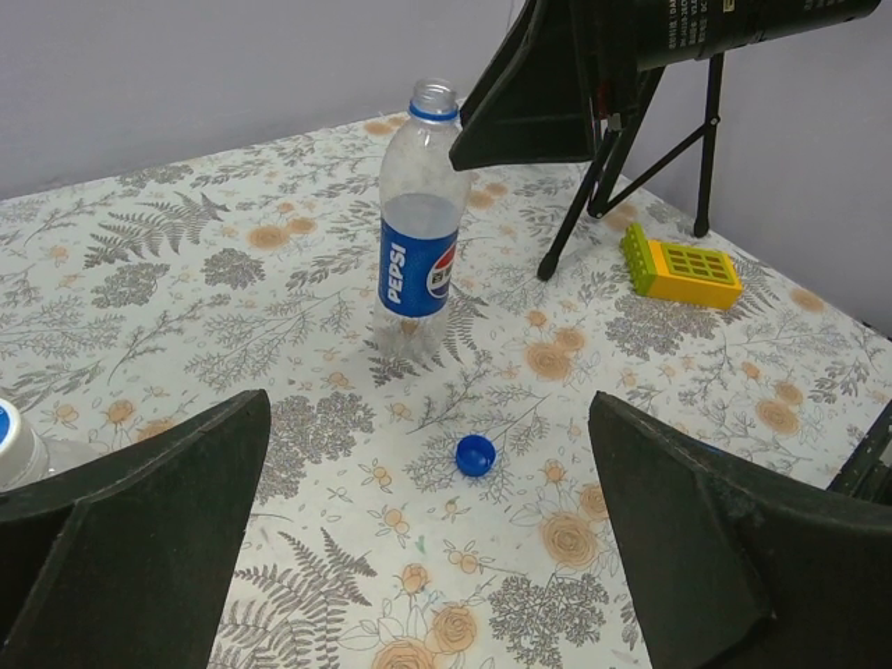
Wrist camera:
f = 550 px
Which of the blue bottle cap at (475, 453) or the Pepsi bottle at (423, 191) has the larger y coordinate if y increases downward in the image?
the blue bottle cap

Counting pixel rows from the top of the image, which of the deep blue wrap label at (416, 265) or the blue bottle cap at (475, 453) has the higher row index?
the blue bottle cap

